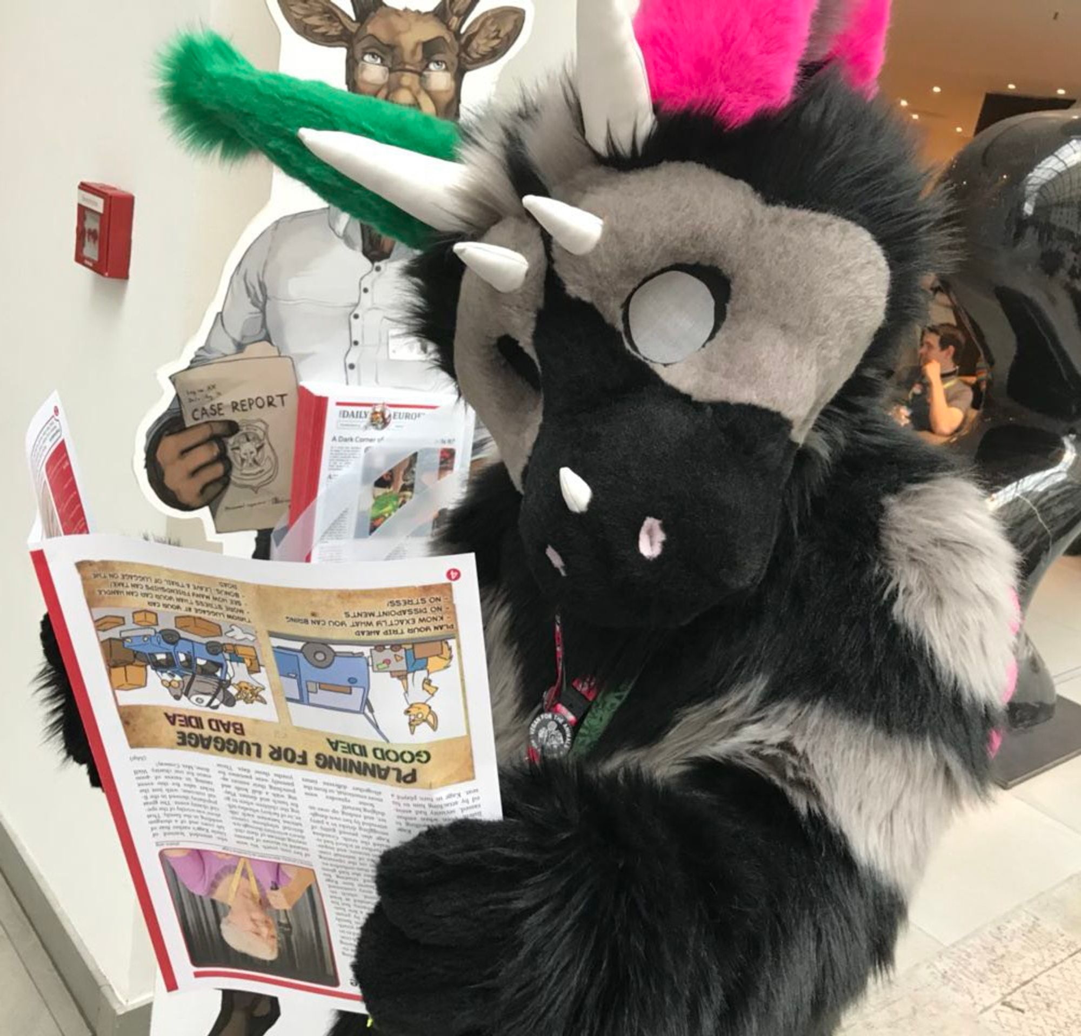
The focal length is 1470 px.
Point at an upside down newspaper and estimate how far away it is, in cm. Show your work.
Location: (271, 739)
Opposite edges: (200, 551), (362, 1008)
Size in pixels = sqrt((362 - 200)**2 + (1008 - 551)**2) = 485 px
True size ~ 31.0 cm
Distance = focal length * true size / size in pixels = 1470 * 31.0 / 485 = 94.0 cm
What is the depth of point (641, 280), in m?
0.895
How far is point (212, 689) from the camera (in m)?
0.945
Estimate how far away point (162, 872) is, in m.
1.019
